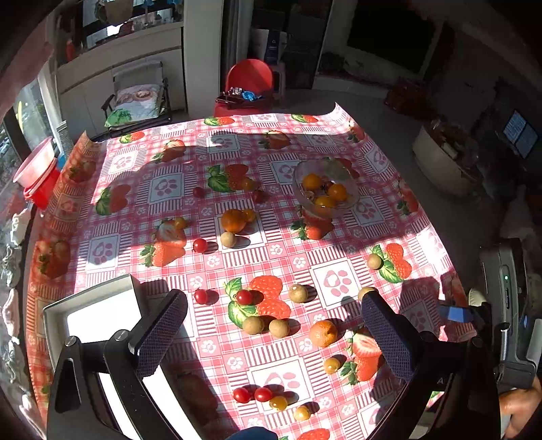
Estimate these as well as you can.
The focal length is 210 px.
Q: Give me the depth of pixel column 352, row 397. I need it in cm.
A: Pixel column 352, row 397 has a depth from the camera of 21.0 cm.
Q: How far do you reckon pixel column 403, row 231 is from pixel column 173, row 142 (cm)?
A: The distance separating pixel column 403, row 231 and pixel column 173, row 142 is roughly 55.6 cm.
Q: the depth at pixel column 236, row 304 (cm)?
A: From the lens, pixel column 236, row 304 is about 27.0 cm away.
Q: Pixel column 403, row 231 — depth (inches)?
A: Looking through the camera, pixel column 403, row 231 is about 14.8 in away.
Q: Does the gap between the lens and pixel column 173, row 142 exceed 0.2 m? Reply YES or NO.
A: YES
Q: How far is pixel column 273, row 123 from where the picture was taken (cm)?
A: The range from the camera to pixel column 273, row 123 is 52.3 cm.
